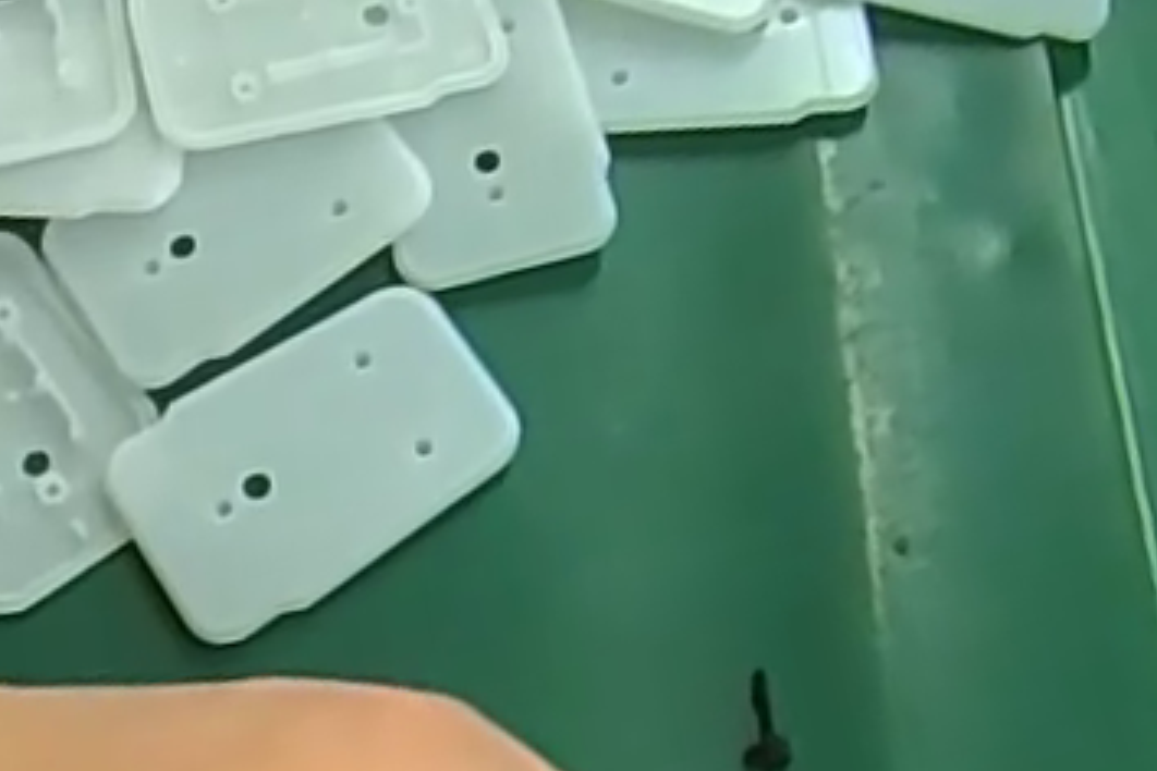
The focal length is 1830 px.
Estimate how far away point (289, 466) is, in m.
0.329
